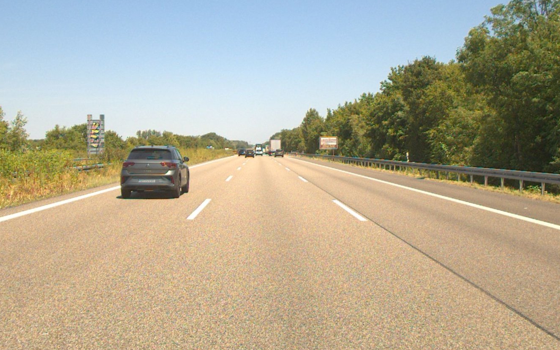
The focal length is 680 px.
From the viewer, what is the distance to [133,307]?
6587 millimetres

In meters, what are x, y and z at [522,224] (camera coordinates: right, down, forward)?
(5.01, 0.97, 14.21)

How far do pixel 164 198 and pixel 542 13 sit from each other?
23739 millimetres

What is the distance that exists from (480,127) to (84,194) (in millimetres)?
28081

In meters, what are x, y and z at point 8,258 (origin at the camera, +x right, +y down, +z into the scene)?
(-3.72, 1.09, 9.34)

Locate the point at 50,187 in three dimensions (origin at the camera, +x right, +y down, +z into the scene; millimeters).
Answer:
(-7845, 392, 23301)

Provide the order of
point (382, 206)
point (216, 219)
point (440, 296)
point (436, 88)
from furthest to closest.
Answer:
point (436, 88), point (382, 206), point (216, 219), point (440, 296)

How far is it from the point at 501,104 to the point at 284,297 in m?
30.6

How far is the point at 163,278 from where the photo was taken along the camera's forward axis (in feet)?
26.2

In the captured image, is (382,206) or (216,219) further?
(382,206)

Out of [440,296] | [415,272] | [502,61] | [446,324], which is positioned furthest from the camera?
[502,61]

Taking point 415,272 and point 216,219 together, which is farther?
point 216,219

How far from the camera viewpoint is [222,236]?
39.0 ft

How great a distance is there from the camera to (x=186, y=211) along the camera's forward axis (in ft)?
53.5

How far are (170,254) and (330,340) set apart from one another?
15.5ft

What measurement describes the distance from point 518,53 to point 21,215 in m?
25.1

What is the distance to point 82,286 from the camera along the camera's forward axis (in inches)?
296

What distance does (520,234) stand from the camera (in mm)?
12489

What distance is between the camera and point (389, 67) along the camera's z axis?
73122mm

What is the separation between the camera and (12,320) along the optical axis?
239 inches

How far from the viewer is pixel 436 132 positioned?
171 ft

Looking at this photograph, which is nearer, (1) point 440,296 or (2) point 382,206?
(1) point 440,296

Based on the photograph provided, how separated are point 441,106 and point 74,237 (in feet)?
147
